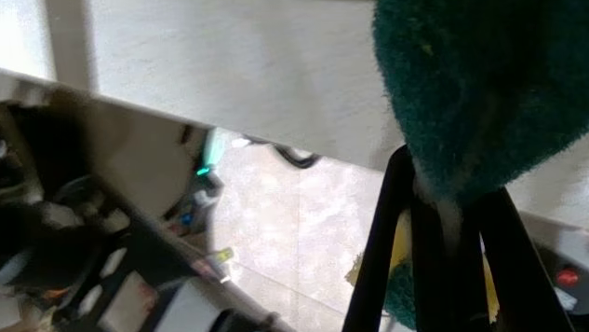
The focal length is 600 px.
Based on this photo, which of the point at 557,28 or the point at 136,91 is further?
the point at 136,91

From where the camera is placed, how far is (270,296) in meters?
1.857

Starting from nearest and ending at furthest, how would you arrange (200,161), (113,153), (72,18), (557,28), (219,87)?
(557,28) → (219,87) → (72,18) → (200,161) → (113,153)

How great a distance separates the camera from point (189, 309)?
0.565 meters

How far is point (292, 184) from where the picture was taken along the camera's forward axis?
5.617 ft

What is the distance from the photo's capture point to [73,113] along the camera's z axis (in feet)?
8.494

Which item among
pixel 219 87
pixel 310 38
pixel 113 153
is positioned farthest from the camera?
pixel 113 153

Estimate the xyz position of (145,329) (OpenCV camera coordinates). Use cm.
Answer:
(-14.1, 15.7, 59.5)

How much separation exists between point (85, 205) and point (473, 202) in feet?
2.047

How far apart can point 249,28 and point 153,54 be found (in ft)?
0.404

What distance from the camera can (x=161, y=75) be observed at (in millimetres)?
512

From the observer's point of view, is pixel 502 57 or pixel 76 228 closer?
pixel 502 57

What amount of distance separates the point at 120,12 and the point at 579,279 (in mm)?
754

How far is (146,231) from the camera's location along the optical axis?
633 mm

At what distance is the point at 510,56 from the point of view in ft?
0.287

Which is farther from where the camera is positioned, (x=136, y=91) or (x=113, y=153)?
(x=113, y=153)

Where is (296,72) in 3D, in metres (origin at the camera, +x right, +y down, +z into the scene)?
(0.002, -0.061, 0.398)

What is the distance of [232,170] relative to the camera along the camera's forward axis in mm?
1896

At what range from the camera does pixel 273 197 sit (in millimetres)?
1779

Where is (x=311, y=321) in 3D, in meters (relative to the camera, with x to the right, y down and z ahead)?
(0.050, 0.453, 1.744)

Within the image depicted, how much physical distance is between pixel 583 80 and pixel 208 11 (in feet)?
1.302

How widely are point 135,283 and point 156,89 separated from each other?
8.28 inches
